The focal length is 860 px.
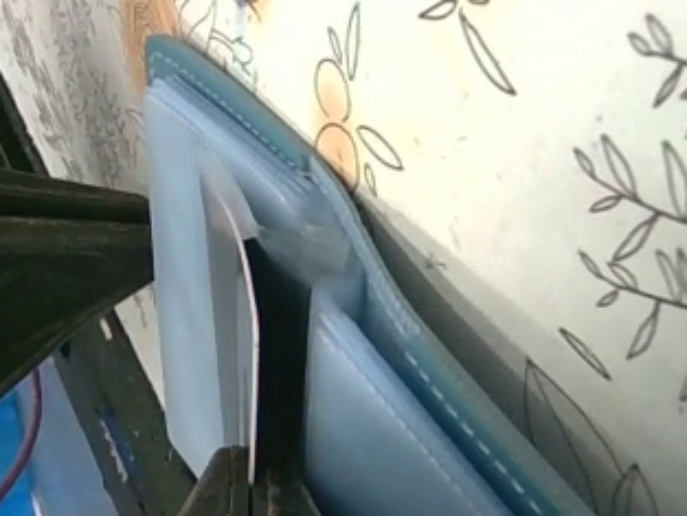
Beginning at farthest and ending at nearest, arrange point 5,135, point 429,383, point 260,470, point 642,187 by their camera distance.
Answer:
point 5,135, point 260,470, point 429,383, point 642,187

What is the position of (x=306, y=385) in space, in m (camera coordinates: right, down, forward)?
(-0.006, 0.019, 0.125)

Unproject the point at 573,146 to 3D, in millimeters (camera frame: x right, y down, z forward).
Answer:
(23, -11, 89)

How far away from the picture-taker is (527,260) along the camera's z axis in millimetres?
99

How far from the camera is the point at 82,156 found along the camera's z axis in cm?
27.3

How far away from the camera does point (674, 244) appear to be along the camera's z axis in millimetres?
81

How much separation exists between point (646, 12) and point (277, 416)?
0.08m

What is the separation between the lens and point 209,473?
12.5cm

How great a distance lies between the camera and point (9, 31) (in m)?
0.33

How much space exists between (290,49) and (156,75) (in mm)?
55

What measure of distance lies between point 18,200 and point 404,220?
0.11 m

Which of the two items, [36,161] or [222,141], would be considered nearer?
[222,141]

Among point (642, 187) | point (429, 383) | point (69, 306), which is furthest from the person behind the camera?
point (69, 306)

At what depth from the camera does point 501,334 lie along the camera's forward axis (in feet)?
0.35

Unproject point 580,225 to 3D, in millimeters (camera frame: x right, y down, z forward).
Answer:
(24, -3, 91)

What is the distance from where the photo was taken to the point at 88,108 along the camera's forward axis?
0.830 ft

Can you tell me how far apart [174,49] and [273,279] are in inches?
2.53

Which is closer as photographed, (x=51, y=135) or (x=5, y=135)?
(x=51, y=135)

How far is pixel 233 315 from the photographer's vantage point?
0.16 m

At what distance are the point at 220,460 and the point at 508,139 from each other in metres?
0.07

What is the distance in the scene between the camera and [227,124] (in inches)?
6.01

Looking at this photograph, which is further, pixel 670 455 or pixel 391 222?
pixel 391 222

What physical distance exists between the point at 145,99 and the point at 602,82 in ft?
0.34
